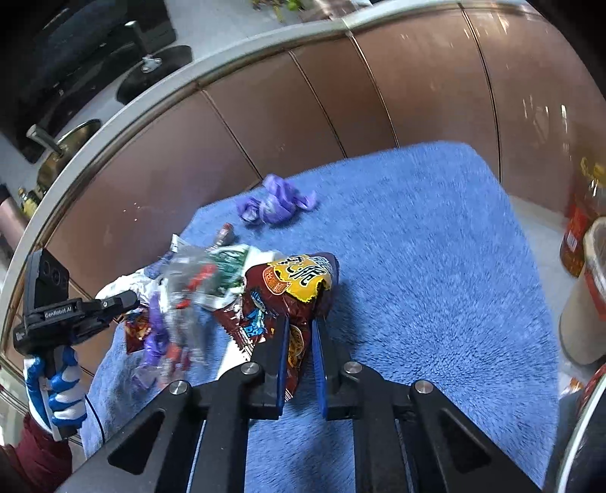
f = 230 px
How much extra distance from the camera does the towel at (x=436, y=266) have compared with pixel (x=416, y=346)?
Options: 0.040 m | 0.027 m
0.027 m
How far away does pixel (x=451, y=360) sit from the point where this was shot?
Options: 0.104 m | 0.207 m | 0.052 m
0.104 m
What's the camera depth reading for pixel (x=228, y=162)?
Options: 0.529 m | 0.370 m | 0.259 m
0.529 m
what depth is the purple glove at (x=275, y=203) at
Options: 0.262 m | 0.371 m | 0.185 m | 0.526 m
0.262 m
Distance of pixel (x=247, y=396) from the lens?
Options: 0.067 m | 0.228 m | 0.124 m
0.067 m
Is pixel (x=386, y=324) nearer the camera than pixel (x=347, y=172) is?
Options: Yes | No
Yes
